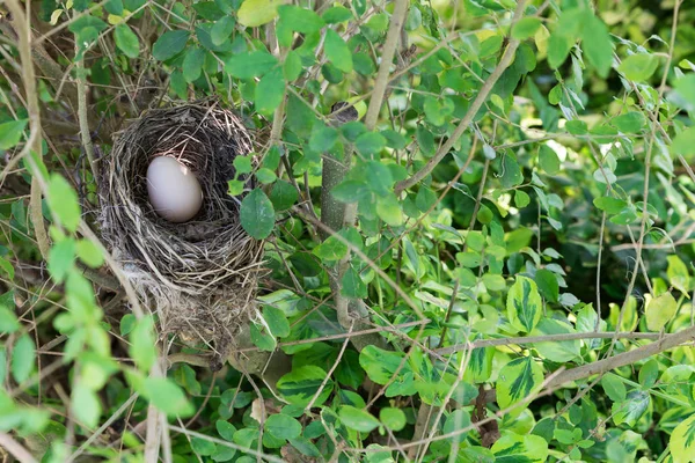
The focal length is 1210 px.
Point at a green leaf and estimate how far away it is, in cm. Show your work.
Position in the image: (597, 43)
Opposite edges: (587, 9), (606, 76)
Size in the image = √((606 − 587)² + (76 − 9)²) = 70 px
Real size ≈ 3.7 cm
Distance = focal length × real size ÷ size in the image = 1210 × 3.7 ÷ 70 = 64.0 cm
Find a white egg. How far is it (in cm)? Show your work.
Position in the image: (173, 190)
Opposite edges: (155, 157), (189, 219)
Size in the image = √((189 − 155)² + (219 − 157)²) = 71 px
Real size ≈ 5.7 cm
Distance = focal length × real size ÷ size in the image = 1210 × 5.7 ÷ 71 = 97.1 cm
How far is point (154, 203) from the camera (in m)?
0.991
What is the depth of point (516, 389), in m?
0.889
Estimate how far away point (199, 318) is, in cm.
88.6
